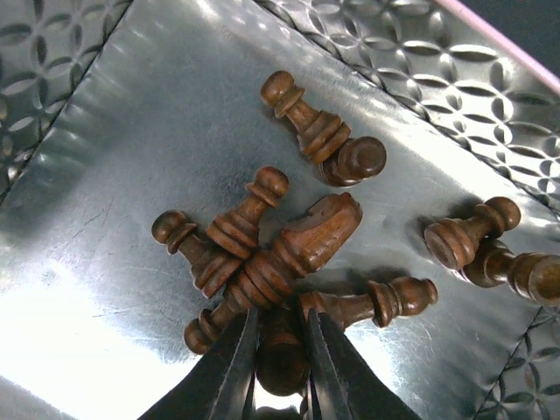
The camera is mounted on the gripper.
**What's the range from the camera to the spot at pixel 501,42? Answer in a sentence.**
The camera sees the spot at pixel 501,42 at a depth of 6.8 centimetres.

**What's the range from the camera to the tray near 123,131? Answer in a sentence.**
The camera sees the tray near 123,131 at a depth of 10.6 centimetres.

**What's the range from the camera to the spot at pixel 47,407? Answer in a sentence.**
The camera sees the spot at pixel 47,407 at a depth of 10.6 centimetres.

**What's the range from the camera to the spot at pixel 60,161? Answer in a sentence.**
The camera sees the spot at pixel 60,161 at a depth of 10.4 centimetres.

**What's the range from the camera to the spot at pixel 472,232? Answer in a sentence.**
The camera sees the spot at pixel 472,232 at a depth of 10.3 centimetres.

